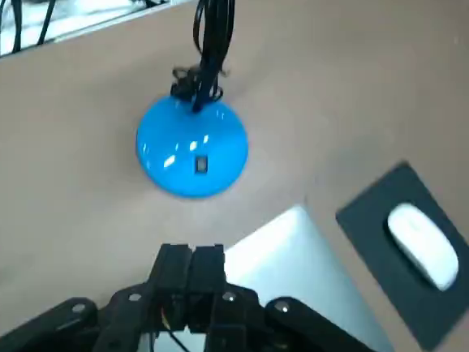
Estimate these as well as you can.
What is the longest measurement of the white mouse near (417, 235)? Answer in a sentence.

Based on the photo, the length of the white mouse near (417, 235) is estimated at 11.8 centimetres.

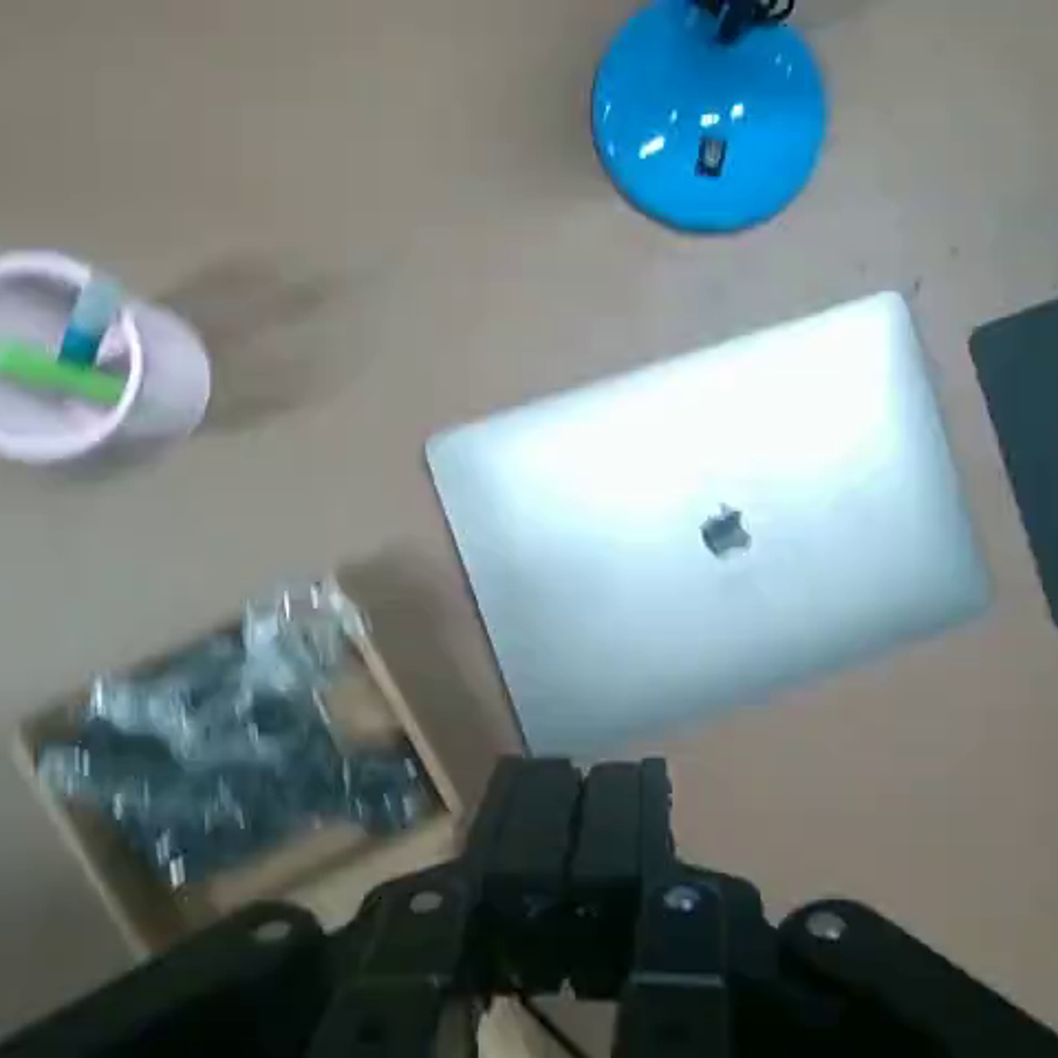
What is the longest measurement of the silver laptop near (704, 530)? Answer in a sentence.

Based on the photo, the length of the silver laptop near (704, 530) is estimated at 30.5 centimetres.

